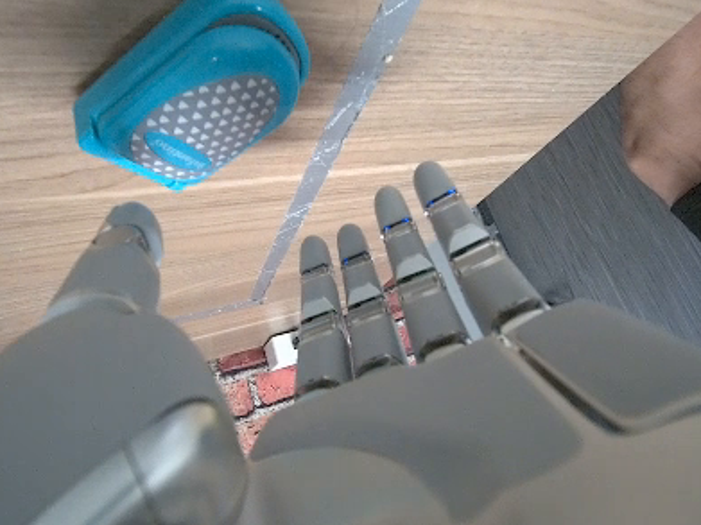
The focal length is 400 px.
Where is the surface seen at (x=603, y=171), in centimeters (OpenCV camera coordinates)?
(82.3, -27.3, 138.2)

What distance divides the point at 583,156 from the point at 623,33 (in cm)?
135.4

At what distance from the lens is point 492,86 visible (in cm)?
25.2

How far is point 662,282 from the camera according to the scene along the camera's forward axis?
51.20 inches

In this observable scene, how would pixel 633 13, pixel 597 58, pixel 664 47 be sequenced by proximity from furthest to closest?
pixel 664 47 → pixel 597 58 → pixel 633 13

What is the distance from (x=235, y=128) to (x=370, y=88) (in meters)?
0.09

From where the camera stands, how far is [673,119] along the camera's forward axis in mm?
752

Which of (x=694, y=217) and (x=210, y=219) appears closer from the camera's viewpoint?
(x=210, y=219)

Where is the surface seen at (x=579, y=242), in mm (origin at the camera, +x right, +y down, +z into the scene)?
(819, -62, 1501)

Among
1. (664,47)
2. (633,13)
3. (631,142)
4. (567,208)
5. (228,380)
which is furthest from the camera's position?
(567,208)

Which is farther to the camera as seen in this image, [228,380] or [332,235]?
[228,380]

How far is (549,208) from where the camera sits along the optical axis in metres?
1.58

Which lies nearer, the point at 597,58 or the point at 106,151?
the point at 106,151

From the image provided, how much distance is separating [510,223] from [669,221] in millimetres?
579

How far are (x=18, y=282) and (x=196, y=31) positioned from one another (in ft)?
0.75

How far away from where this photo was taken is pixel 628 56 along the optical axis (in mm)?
279

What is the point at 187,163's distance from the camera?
162mm

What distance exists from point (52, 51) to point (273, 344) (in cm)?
56.2

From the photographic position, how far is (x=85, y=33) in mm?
134

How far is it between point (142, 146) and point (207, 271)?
0.690ft

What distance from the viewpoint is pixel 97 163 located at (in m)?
0.19

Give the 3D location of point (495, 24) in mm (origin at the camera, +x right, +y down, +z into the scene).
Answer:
(70, -108, 205)

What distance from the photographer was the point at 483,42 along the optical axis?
21.4 cm
